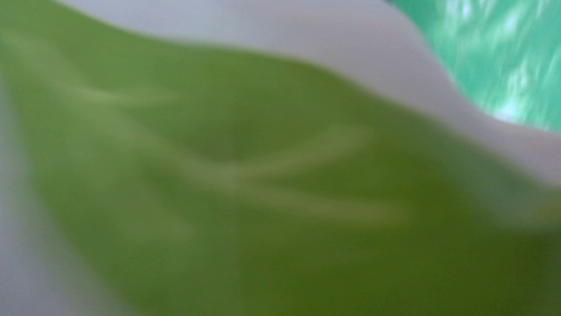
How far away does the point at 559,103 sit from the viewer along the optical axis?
0.221 m
